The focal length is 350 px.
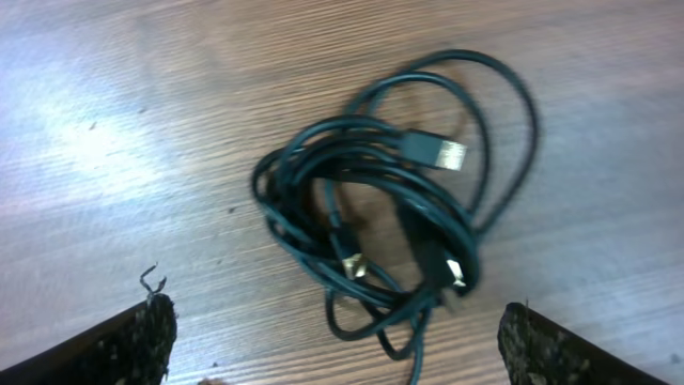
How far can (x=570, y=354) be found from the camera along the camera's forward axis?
6.8cm

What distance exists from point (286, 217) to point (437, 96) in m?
0.119

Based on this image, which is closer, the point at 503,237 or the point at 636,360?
the point at 503,237

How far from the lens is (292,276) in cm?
22.4

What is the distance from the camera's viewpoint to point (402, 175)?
0.181 meters

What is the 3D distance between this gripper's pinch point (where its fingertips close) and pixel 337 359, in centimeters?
16.1

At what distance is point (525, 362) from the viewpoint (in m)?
0.083

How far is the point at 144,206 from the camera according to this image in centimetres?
20.9

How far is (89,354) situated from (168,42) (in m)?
0.186

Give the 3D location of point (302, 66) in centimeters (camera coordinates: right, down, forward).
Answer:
(-2.4, -7.6, 20.6)

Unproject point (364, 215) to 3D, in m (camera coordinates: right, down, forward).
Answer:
(0.014, 0.014, 0.222)

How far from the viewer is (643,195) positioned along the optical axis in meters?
0.238

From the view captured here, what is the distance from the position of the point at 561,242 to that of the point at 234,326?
22.8 centimetres

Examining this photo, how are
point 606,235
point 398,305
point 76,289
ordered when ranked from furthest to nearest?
point 606,235
point 76,289
point 398,305

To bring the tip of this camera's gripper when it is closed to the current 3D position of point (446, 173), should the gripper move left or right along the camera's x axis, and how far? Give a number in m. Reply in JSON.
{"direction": "right", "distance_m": 0.068}

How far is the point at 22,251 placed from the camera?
207 millimetres

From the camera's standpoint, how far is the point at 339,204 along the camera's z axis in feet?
0.721

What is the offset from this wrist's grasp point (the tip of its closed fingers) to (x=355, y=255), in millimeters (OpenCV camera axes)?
(8, 1, 101)

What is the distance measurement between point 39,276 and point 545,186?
1.073 feet

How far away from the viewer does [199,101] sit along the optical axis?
0.669ft

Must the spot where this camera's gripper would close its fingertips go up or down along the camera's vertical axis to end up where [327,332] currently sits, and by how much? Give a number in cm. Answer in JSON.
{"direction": "down", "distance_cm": 5.9}

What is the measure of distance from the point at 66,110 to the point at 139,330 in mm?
183

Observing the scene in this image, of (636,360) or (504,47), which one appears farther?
(636,360)

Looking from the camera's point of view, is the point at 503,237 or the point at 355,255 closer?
the point at 355,255

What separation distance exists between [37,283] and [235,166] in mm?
141

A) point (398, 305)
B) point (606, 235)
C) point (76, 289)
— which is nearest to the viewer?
point (398, 305)

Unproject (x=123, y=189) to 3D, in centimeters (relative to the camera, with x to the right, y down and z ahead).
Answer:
(-13.2, -0.2, 20.7)
